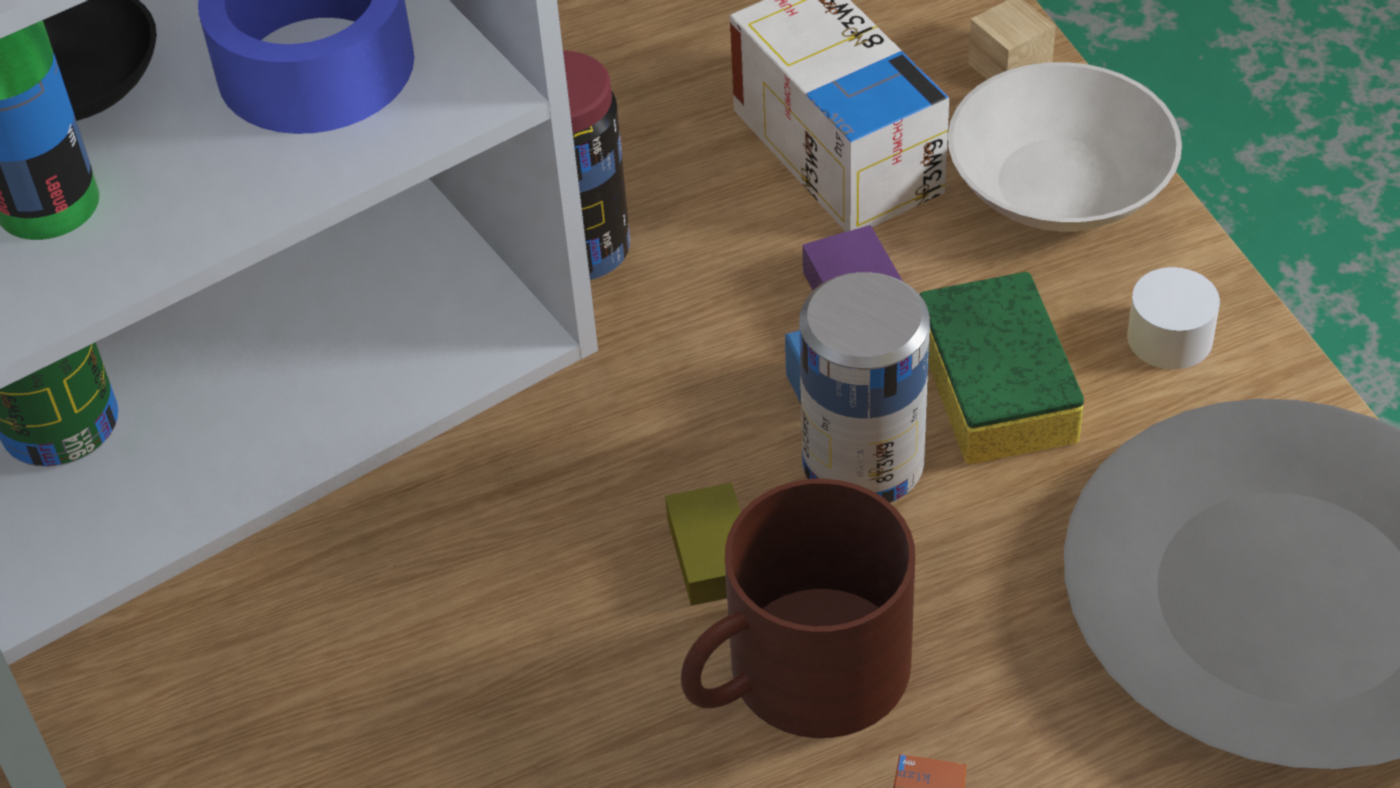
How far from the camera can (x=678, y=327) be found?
1372 mm

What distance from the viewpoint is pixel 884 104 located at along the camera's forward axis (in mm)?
1371

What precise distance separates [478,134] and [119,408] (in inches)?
11.46

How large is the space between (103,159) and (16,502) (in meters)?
0.215

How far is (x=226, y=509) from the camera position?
1286 millimetres

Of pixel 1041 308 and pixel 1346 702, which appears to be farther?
pixel 1041 308

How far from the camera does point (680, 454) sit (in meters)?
1.310

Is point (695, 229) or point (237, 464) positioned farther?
point (695, 229)

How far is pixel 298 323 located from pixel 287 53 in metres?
0.240

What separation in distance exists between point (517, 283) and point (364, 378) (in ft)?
0.356

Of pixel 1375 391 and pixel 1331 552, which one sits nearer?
pixel 1331 552

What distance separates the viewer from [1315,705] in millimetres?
1181

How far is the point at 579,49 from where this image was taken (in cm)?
153.4

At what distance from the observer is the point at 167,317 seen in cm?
138.0

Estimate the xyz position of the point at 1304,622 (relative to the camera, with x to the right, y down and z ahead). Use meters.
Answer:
(0.308, 0.117, 1.214)

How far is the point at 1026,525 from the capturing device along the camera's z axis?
126.8cm

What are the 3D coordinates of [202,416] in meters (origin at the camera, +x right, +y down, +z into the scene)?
(-0.278, 0.013, 1.330)
